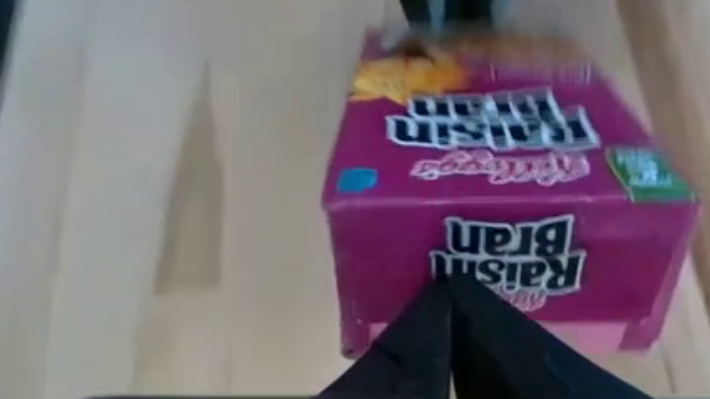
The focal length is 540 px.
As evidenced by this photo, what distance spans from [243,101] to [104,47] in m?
0.096

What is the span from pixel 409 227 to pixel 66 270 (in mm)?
210

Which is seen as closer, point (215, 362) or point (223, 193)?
point (215, 362)

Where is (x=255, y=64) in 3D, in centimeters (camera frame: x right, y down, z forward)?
(-4.8, -6.5, 26.8)

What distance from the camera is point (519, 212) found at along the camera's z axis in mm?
95

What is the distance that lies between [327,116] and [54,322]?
14.9 cm

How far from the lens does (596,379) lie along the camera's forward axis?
62 millimetres

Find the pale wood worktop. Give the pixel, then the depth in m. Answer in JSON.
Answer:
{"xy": [173, 200], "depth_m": 0.252}

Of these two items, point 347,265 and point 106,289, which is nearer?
point 347,265

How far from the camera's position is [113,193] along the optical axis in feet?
0.861

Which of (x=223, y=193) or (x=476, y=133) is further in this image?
(x=223, y=193)

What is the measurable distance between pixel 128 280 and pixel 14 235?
7.0 centimetres

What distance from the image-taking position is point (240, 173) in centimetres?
24.7

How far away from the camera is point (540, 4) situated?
0.779ft

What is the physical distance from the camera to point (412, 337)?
0.075 meters

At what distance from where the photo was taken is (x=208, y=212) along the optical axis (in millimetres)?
244

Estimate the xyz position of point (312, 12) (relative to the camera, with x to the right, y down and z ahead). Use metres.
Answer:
(-0.021, -0.092, 0.271)

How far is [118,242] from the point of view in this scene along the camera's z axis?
0.252m

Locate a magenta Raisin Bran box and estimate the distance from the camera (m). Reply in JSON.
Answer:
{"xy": [499, 217], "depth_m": 0.096}
